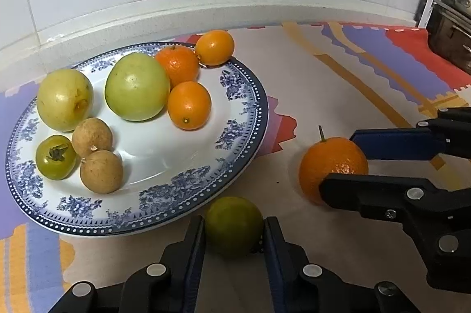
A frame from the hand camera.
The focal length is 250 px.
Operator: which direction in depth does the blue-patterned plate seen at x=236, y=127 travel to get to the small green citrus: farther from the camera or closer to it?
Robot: closer
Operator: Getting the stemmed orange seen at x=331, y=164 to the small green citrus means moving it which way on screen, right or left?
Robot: left
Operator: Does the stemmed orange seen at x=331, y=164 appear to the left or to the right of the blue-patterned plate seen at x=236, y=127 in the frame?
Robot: right
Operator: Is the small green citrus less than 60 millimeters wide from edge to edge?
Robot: Yes
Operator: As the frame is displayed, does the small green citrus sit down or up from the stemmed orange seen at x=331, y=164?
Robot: down
